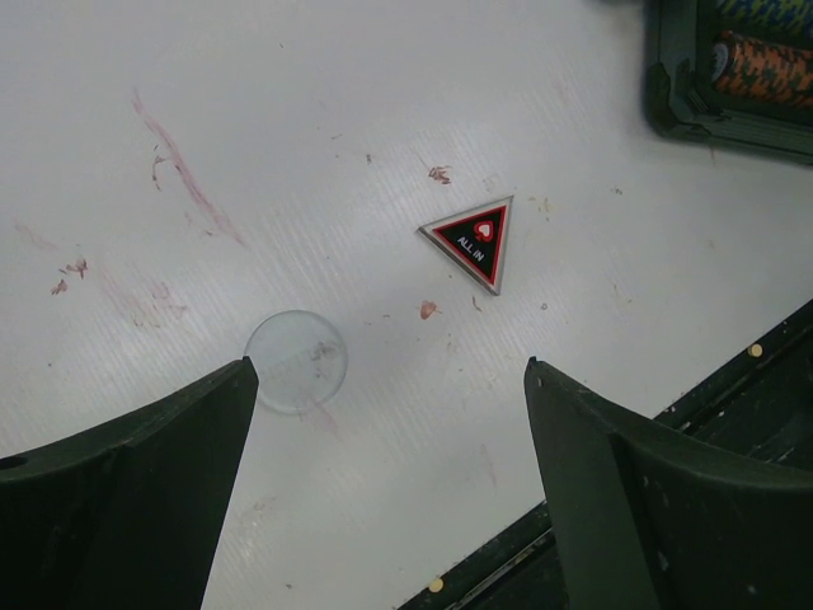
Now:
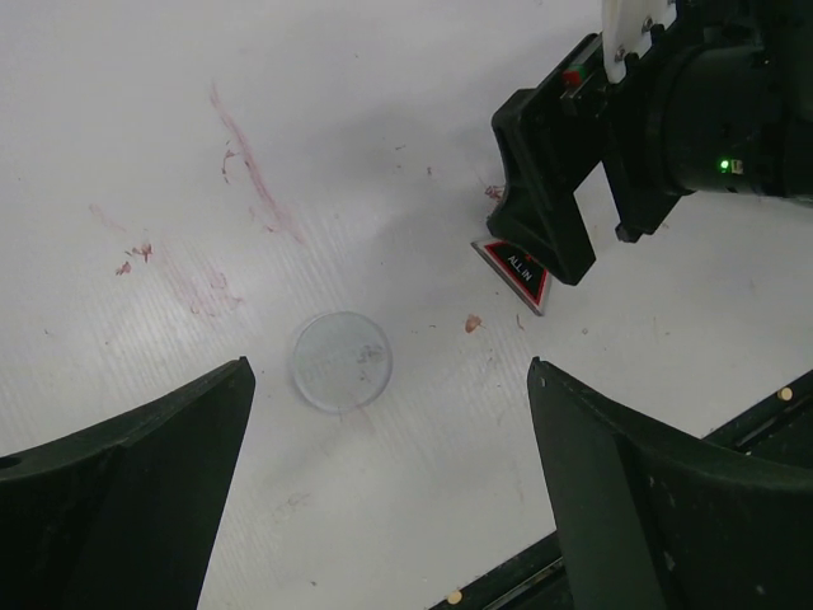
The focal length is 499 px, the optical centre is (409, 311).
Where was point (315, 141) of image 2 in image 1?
[247, 138]
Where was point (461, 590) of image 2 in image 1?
[442, 577]
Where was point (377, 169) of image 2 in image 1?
[315, 161]
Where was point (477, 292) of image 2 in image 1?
[429, 277]
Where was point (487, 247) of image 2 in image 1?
[435, 230]
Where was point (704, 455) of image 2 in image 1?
on the gripper
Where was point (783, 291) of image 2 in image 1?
[744, 247]
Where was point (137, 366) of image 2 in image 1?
[84, 385]
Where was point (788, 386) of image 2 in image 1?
[757, 343]
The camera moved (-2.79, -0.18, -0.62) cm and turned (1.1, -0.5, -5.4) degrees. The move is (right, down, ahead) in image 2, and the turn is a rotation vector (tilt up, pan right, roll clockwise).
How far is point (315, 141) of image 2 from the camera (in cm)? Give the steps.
In image 1: (247, 138)
Lens distortion: small
Without the rotation = (247, 138) rotated by (-1.1, 0.5, 5.4) degrees = (269, 135)
Parallax in x = 269 - 315 = -46 px
Pixels from centre = 269 - 409 = -140 px
Depth = (focal length * move right - pixels from centre * move ahead) / parallax = (499 * (-2.79) - (-140) * (-0.62)) / (-46) = (-1392.21 - 86.8) / (-46) = -1479.01 / (-46) = 32.2 cm
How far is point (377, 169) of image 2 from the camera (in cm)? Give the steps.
In image 1: (315, 161)
Lens distortion: small
Without the rotation = (315, 161) rotated by (-1.1, 0.5, 5.4) degrees = (334, 164)
Parallax in x = 334 - 377 = -43 px
Pixels from centre = 334 - 409 = -75 px
Depth = (focal length * move right - pixels from centre * move ahead) / parallax = (499 * (-2.79) - (-75) * (-0.62)) / (-43) = (-1392.21 - 46.5) / (-43) = -1438.71 / (-43) = 33.5 cm
